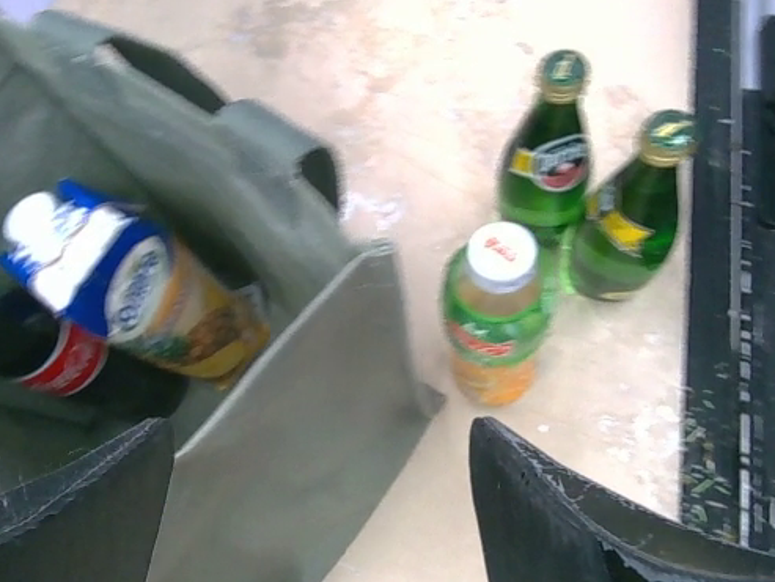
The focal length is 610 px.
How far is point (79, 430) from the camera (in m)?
0.503
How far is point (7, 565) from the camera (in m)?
0.075
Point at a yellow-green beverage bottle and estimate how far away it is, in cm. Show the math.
Pixel: (623, 241)
Opposite edges: (601, 186), (676, 226)
Size in the image = sqrt((676 - 601)^2 + (226 - 186)^2) = 85 px
Actual size: about 5.2 cm
Distance = focal length * actual size / size in the image = 610 * 5.2 / 85 = 37.3 cm
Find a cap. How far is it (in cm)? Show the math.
Pixel: (500, 252)
Opposite edges: (466, 257), (536, 257)
Size in the image = 536 - 466 = 70 px
Actual size: about 3.2 cm
Distance = focal length * actual size / size in the image = 610 * 3.2 / 70 = 27.9 cm
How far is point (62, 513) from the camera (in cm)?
8.9
